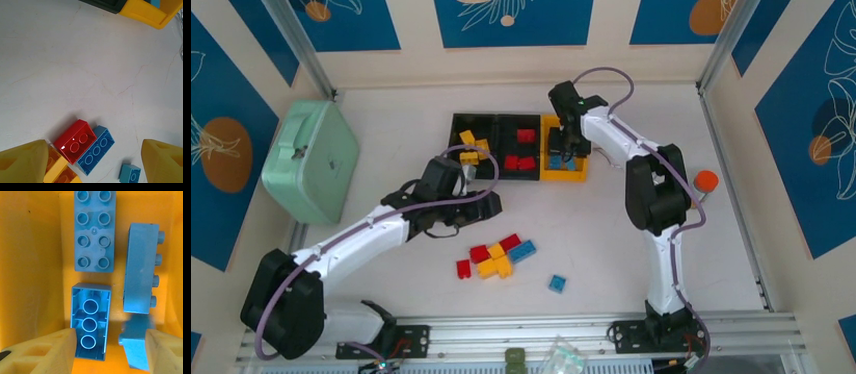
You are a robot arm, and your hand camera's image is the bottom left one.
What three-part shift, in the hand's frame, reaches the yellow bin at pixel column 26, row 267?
2.0 inches to the left; 1.6 inches up; 0.6 inches forward
